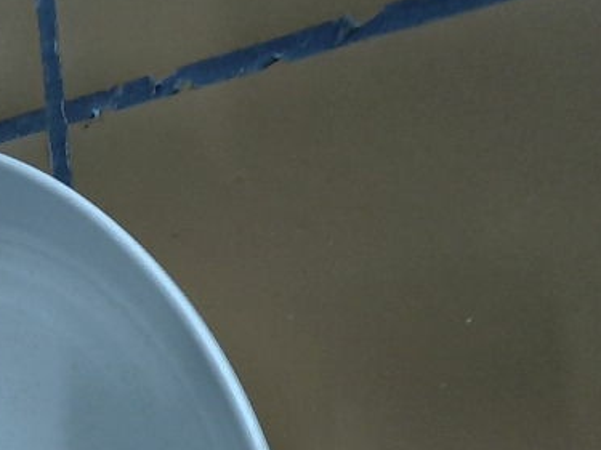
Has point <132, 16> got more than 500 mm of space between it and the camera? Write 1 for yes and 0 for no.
0
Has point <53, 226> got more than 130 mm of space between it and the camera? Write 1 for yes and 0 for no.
1
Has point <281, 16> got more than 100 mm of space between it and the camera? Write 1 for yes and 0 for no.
1
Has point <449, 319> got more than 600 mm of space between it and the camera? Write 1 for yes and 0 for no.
0
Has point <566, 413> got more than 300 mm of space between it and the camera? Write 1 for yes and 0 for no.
0
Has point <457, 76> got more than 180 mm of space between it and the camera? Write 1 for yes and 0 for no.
1
